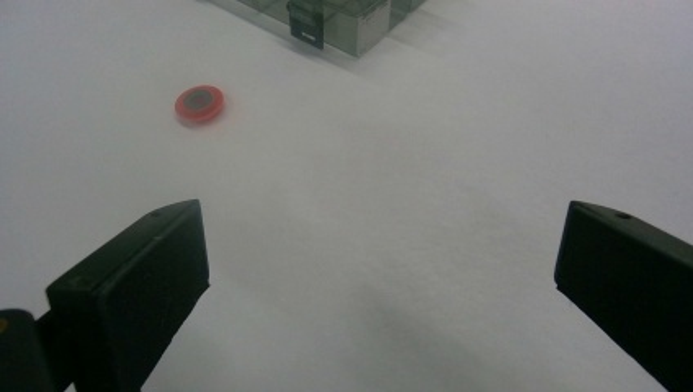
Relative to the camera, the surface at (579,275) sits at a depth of 3 inches.
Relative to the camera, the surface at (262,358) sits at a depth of 6 inches.
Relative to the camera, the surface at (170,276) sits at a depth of 3 inches.
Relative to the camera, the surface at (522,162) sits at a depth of 8 inches.
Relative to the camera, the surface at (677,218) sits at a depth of 7 inches.
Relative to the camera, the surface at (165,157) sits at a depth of 8 inches.
